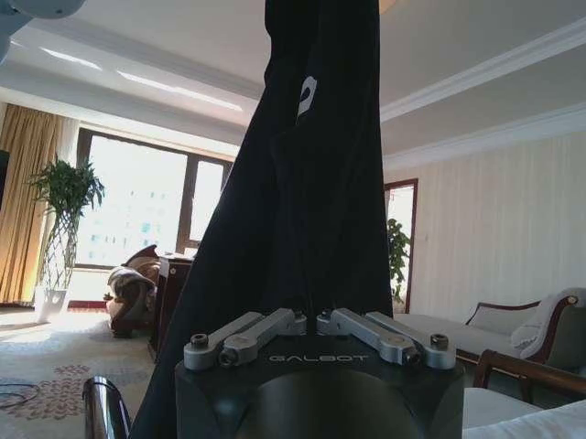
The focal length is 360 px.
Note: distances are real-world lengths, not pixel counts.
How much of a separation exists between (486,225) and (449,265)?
0.579 metres

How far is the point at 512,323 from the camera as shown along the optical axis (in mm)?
2964

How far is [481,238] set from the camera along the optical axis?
348.6 centimetres

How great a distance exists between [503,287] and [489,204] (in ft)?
2.605

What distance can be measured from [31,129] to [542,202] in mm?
5144

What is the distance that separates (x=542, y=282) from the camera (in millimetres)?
3001

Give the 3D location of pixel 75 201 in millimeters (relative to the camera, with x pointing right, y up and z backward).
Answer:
(-1994, 191, -3333)

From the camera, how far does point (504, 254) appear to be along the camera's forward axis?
3283 mm

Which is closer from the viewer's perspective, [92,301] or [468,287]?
[468,287]

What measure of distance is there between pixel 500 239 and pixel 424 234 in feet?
2.930

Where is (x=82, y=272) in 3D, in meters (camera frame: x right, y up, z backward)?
(-2.292, -0.558, -3.968)

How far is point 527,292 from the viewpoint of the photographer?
309.4 centimetres

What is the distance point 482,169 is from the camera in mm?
3557

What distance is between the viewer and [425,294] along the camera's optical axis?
4001mm

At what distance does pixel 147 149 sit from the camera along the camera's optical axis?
174.25 inches

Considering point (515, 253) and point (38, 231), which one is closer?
point (515, 253)

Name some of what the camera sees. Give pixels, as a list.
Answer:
- hanging T-shirt (302, 183)

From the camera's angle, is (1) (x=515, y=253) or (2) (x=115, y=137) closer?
(1) (x=515, y=253)
